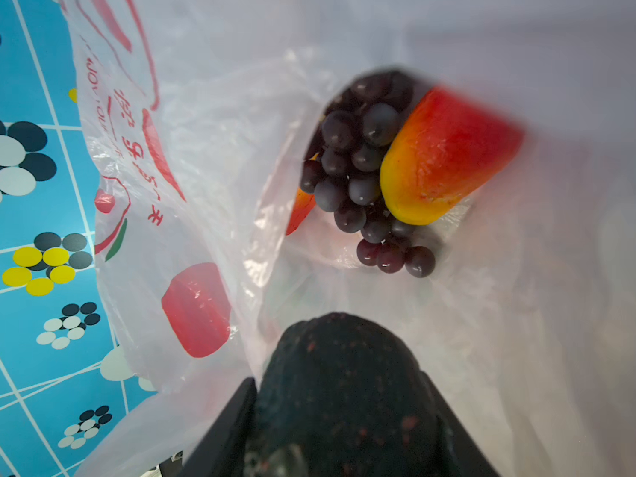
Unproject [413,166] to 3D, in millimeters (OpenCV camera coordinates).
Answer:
(44, -31, 127)

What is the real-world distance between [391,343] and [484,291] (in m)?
0.112

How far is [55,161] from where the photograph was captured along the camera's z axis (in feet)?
1.313

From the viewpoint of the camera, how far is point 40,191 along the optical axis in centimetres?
40.2

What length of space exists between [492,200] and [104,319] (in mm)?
606

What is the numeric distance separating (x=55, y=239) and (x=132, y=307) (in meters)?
0.334

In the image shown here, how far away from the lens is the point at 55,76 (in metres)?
0.371

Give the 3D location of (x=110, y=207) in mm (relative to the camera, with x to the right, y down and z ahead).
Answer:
(-154, -22, 218)

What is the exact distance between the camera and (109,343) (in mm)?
533

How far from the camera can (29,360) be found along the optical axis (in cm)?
46.6

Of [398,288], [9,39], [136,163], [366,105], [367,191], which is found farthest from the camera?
[9,39]

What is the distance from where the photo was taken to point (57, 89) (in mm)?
377

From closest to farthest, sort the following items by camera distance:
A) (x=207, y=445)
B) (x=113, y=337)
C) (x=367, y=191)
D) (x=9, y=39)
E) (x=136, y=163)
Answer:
(x=207, y=445) < (x=367, y=191) < (x=136, y=163) < (x=9, y=39) < (x=113, y=337)

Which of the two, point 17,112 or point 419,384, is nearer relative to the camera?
point 419,384

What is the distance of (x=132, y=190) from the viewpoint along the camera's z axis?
206 mm

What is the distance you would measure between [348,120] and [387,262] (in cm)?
8.3

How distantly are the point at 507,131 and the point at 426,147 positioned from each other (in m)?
0.031

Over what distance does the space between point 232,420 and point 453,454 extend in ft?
0.167

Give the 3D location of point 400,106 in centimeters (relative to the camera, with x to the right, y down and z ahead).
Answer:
(4.0, -6.0, 13.6)

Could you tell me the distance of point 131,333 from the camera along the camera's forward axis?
0.700 feet

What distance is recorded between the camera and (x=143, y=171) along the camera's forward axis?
0.180 m

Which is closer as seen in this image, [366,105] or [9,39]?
[366,105]

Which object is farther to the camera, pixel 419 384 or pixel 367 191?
pixel 367 191
